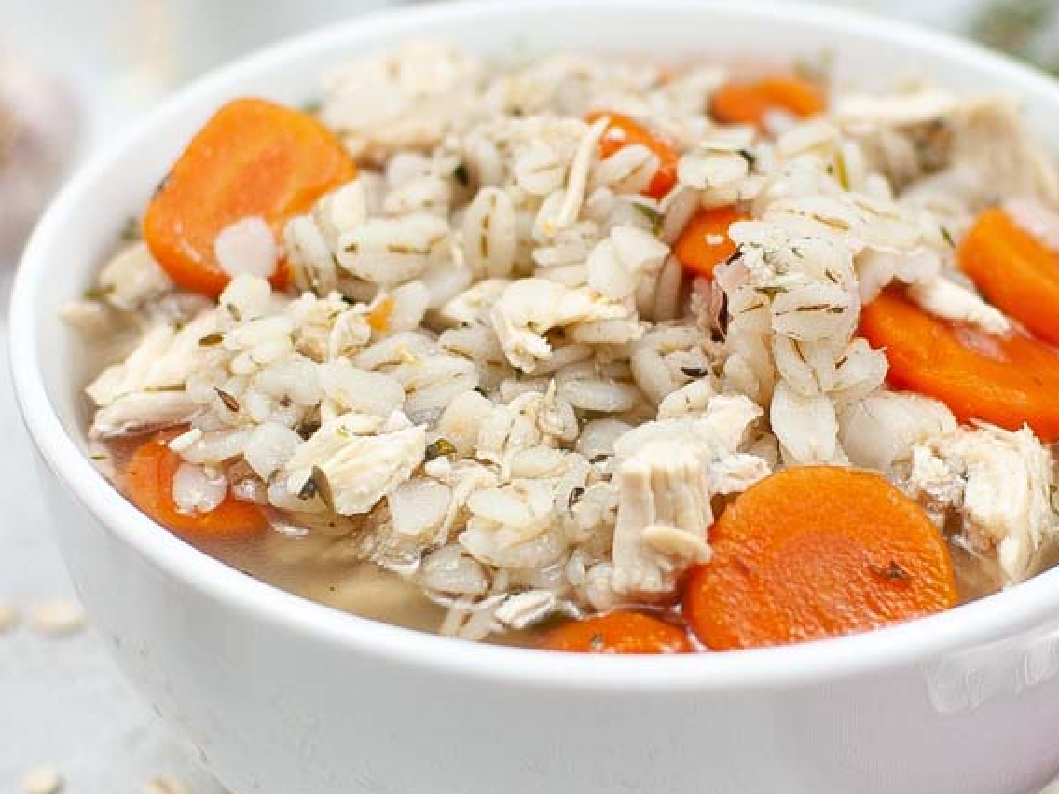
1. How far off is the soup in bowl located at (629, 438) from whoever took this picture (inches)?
15.5 inches
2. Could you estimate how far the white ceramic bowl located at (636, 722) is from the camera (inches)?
14.3 inches
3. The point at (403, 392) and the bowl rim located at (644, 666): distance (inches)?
2.4 inches
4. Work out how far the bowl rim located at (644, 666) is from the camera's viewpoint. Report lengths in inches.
14.2 inches
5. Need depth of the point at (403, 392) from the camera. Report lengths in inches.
16.0 inches
